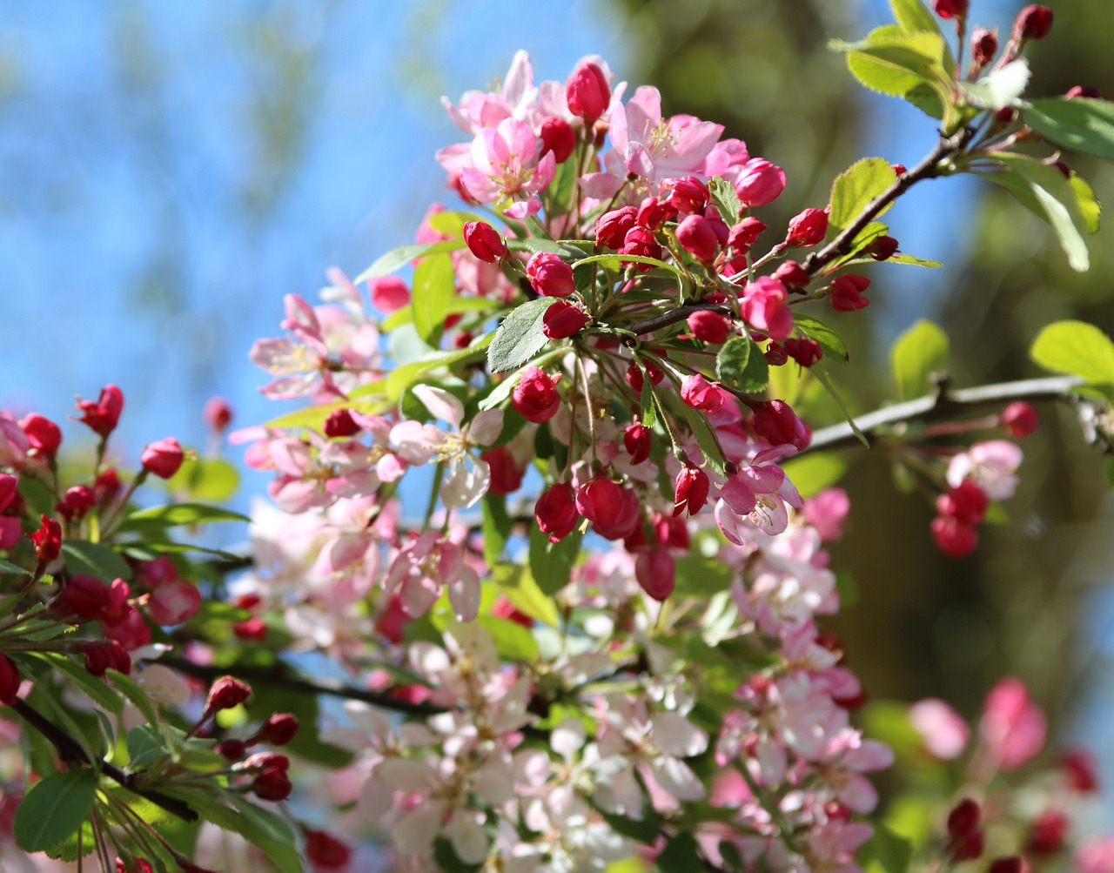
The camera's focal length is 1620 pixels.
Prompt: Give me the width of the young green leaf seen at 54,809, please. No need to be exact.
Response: 17 mm

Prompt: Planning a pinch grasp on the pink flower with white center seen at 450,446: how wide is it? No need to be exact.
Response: 39 mm

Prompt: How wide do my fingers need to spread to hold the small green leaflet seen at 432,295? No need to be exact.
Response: 13 mm

